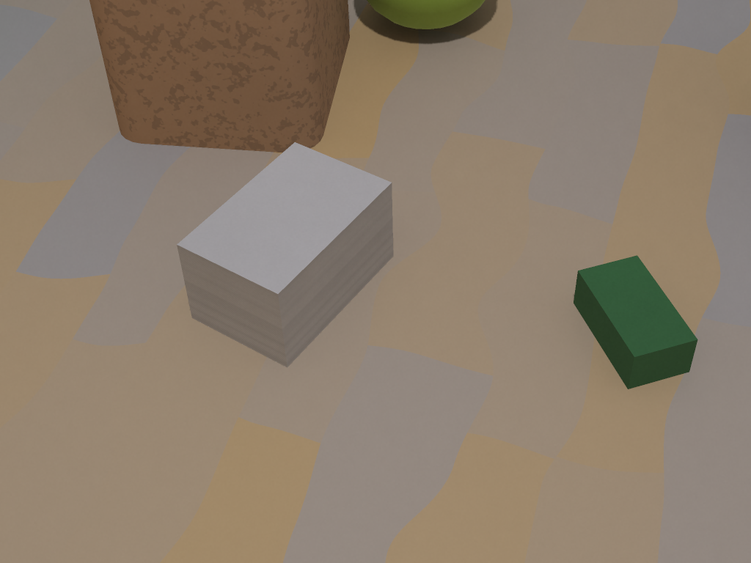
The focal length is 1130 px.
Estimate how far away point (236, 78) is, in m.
0.40
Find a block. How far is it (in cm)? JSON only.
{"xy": [288, 252], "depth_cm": 33.9}
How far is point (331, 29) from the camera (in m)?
0.43
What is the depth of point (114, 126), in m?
0.44
